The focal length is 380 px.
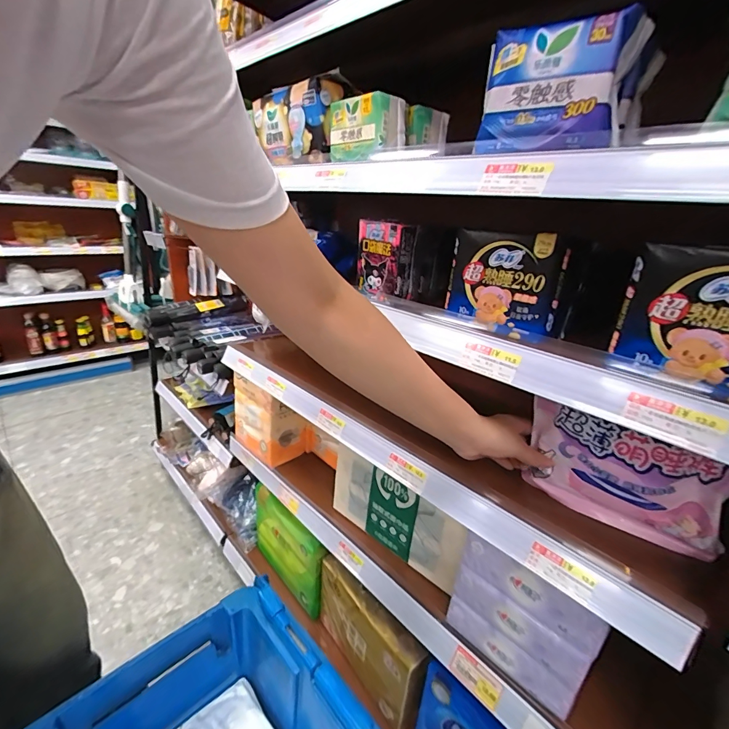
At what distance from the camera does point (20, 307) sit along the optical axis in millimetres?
2017

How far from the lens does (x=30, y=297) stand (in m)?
2.041

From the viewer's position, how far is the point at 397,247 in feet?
1.585

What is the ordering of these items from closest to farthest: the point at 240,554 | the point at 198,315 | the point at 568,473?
the point at 568,473 < the point at 240,554 < the point at 198,315

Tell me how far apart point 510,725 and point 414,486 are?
1.030 ft

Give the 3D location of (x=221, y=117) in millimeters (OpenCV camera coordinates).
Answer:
(-88, -151, 230)

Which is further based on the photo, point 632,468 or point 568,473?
point 568,473

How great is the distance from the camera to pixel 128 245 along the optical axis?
1.279m

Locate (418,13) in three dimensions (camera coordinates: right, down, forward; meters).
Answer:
(0.087, -0.570, 0.609)

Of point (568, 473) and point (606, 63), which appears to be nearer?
point (606, 63)

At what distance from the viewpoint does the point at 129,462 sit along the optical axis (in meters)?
1.626

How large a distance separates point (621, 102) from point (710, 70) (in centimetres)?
7.7

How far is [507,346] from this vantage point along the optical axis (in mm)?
400

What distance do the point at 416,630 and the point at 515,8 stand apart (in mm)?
896

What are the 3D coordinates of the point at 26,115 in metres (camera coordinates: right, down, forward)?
(-0.170, -0.125, 0.189)

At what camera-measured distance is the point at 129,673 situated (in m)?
0.267

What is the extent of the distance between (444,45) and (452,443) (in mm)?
622

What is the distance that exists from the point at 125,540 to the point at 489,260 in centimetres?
141.5

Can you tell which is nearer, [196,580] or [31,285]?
[196,580]

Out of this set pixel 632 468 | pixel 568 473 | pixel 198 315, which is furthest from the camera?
pixel 198 315

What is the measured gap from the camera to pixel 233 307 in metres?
1.418

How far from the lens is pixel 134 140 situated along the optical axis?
222mm

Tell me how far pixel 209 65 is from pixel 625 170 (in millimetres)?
317
